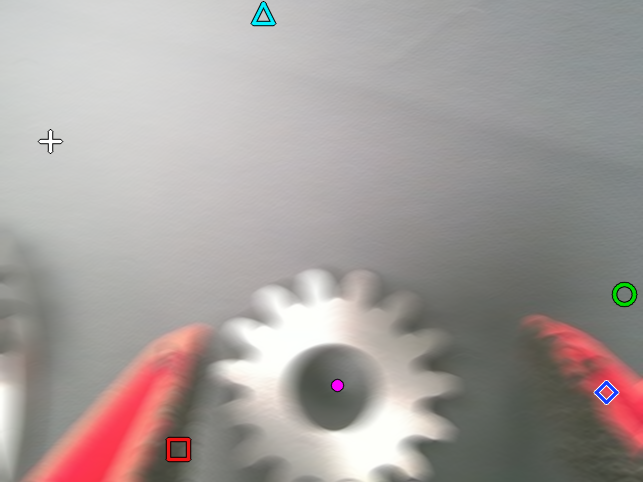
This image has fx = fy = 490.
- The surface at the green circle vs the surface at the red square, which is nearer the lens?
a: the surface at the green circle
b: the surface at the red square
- b
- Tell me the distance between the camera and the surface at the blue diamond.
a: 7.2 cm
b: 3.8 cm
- a
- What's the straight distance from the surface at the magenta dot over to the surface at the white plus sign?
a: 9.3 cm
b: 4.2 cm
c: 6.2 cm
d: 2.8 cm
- a
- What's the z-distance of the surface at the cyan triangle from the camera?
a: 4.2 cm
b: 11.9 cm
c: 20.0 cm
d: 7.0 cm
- b
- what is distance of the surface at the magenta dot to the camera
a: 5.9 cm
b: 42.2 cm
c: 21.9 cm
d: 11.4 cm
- d
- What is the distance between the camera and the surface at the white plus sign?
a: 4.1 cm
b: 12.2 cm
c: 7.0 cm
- b
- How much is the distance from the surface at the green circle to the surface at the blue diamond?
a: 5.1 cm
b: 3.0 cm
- a
